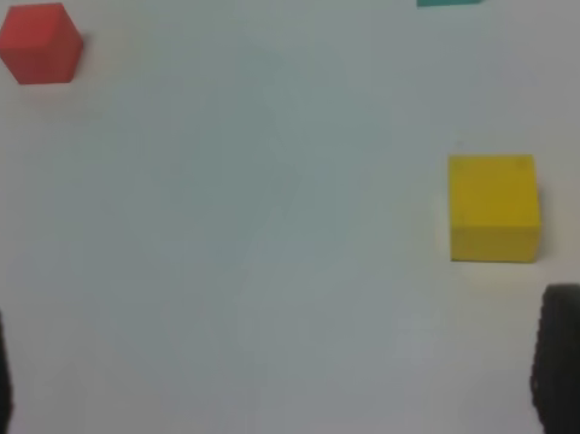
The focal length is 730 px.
Q: Left or right of the claw is the red block at (x=37, y=45)?
A: Left.
Q: From where this photo was taken, how far away is the yellow cube at (x=493, y=189)? In meters, please.
A: About 0.341 metres.
Q: how far do the fingers have to go forward to get to the red block at (x=37, y=45)
In meters, please.
A: About 0.344 metres.
Q: The gripper must shift which way to line up with the yellow cube at (x=493, y=189), left or right?
A: Right.
